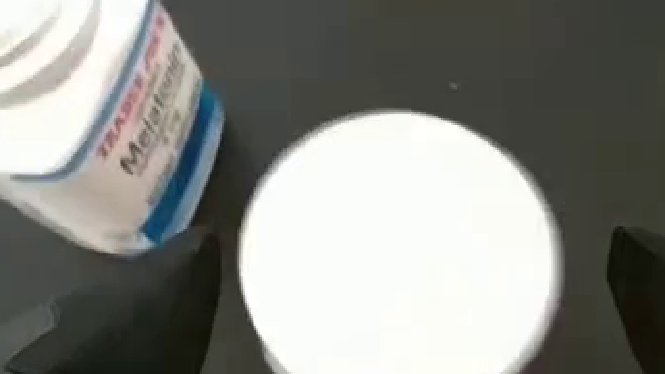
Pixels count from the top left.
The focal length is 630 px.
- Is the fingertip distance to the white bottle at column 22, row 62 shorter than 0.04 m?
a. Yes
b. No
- b
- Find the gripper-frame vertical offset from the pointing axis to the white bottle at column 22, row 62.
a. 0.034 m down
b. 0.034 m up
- b
